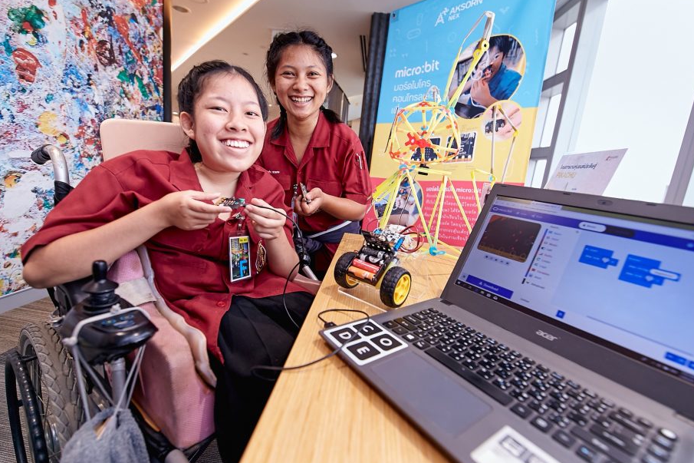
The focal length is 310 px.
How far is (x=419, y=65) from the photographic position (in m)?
2.71

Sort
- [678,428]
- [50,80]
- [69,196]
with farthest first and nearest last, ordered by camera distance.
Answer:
1. [50,80]
2. [69,196]
3. [678,428]

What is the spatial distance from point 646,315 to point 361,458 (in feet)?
1.39

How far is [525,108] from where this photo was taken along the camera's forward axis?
85.4 inches

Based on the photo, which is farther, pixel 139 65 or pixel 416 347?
pixel 139 65

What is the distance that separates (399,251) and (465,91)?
6.27 ft

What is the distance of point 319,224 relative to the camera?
1.44m

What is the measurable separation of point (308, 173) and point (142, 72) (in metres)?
1.99

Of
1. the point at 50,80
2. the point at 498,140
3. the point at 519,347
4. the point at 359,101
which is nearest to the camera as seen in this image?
the point at 519,347

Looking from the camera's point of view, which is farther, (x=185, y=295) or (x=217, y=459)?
(x=217, y=459)

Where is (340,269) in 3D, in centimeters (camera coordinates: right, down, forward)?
(-1, 9, 72)

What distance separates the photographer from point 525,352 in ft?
1.54

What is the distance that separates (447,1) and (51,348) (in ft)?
10.4

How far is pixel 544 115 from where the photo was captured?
2653 mm

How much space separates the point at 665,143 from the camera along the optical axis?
161 cm

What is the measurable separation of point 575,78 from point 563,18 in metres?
0.64

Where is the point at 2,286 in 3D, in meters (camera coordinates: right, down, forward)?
(-1.93, 0.31, 1.72)

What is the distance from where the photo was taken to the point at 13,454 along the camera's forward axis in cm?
101

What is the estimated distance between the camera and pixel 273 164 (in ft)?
4.63

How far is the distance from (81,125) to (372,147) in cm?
229

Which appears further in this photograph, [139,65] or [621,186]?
[139,65]

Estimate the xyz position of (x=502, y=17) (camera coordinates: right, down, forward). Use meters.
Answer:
(1.12, -1.54, 2.25)

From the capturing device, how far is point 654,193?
164 centimetres
